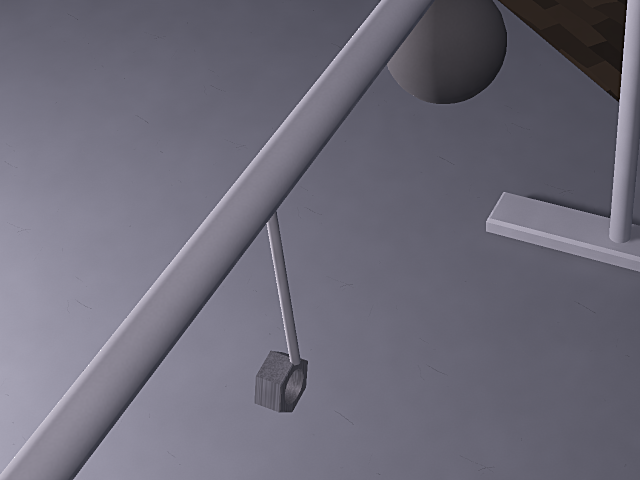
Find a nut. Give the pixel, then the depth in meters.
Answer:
(280, 382), 0.367 meters

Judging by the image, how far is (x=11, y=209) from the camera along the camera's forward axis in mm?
864

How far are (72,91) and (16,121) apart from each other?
49 mm

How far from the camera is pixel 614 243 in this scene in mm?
768

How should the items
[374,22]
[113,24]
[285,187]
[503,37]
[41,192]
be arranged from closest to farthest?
[285,187] → [374,22] → [503,37] → [41,192] → [113,24]

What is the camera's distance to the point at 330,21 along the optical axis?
3.252ft

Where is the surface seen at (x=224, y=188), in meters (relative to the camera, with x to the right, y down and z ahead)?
(-0.064, -0.034, 0.859)

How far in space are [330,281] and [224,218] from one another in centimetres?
48.0

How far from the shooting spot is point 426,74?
1.310 ft

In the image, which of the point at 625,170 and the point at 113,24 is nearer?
the point at 625,170

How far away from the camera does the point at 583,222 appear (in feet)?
2.57

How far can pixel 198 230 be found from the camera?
0.31m

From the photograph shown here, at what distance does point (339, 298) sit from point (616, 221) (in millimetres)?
170

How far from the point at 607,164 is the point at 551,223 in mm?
80

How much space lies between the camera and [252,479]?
683 mm

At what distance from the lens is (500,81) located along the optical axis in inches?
36.02

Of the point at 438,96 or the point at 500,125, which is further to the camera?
the point at 500,125

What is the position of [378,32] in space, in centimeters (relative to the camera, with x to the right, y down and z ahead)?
(1.6, -5.8, 35.9)
